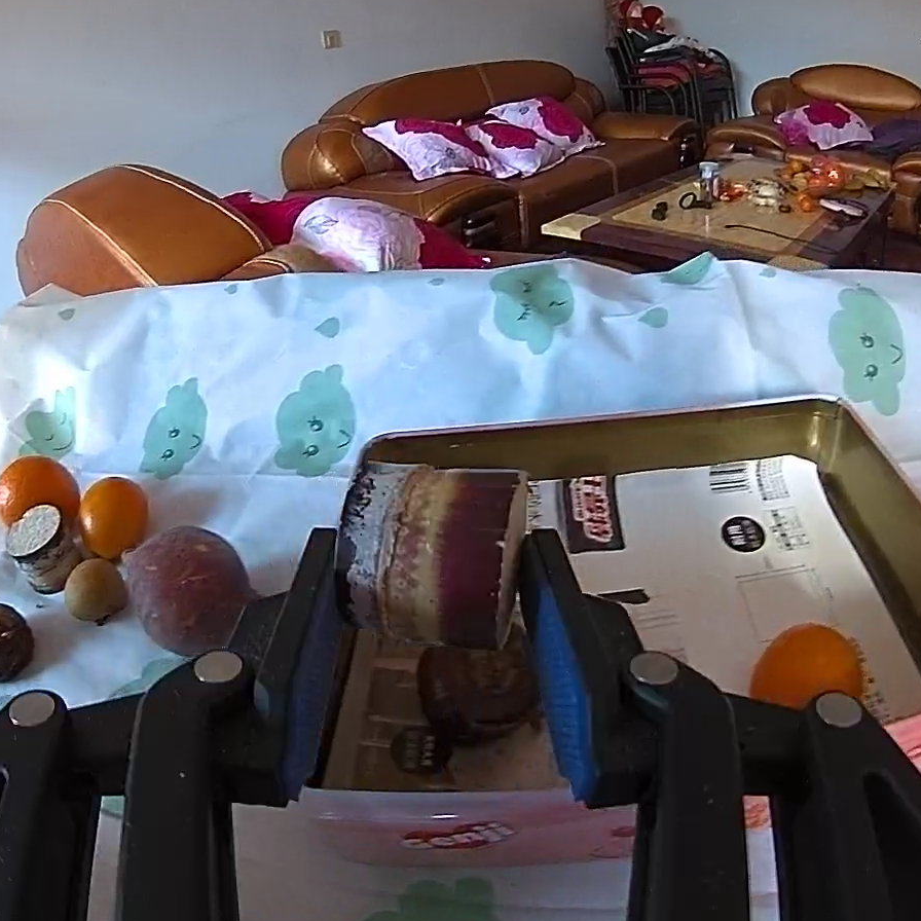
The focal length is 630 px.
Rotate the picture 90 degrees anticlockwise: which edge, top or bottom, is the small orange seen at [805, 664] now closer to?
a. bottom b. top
b
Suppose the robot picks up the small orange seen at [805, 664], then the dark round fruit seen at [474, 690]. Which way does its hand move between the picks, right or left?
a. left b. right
a
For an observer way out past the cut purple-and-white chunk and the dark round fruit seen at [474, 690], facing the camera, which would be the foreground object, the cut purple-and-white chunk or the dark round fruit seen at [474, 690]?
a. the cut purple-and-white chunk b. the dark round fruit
b
